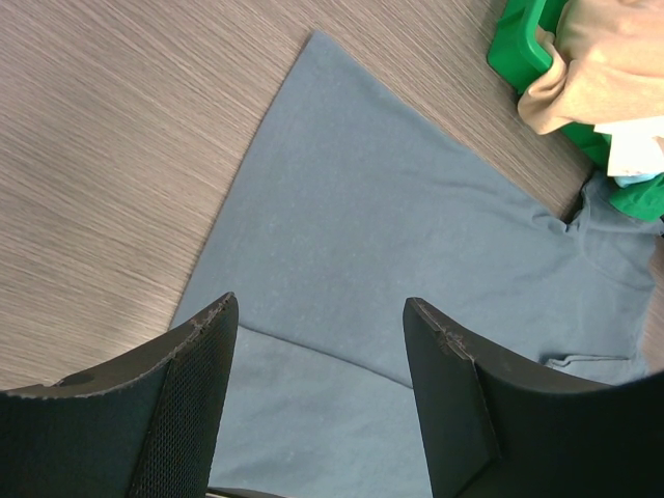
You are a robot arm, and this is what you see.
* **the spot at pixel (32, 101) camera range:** 25.2 centimeters
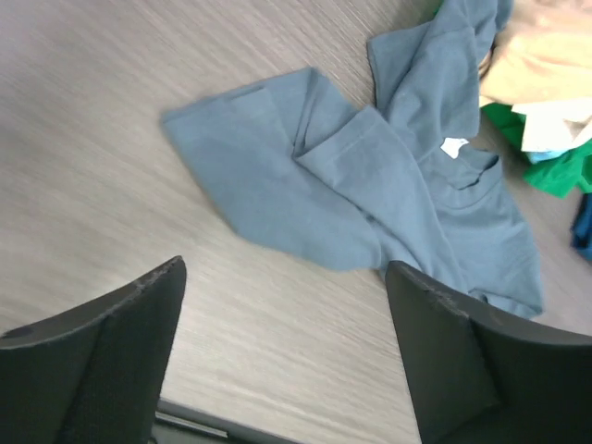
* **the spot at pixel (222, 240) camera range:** 32.6 centimeters
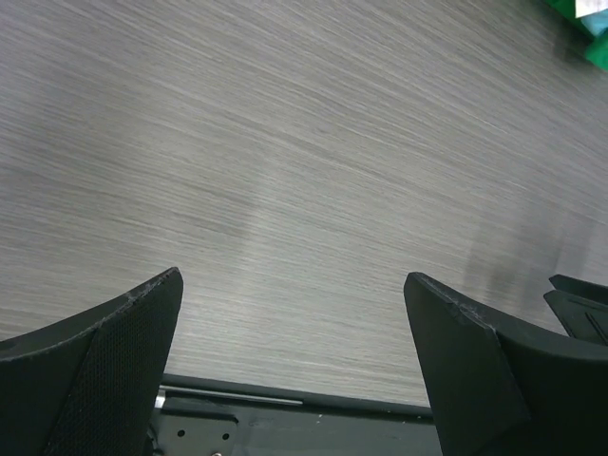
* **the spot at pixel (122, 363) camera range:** 9.6 centimeters
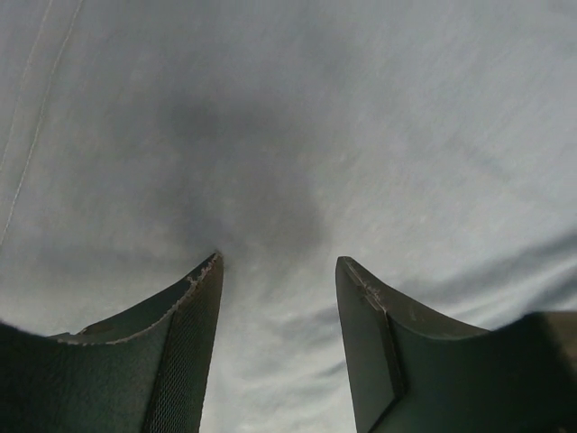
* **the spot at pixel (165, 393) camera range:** 7.6 centimeters
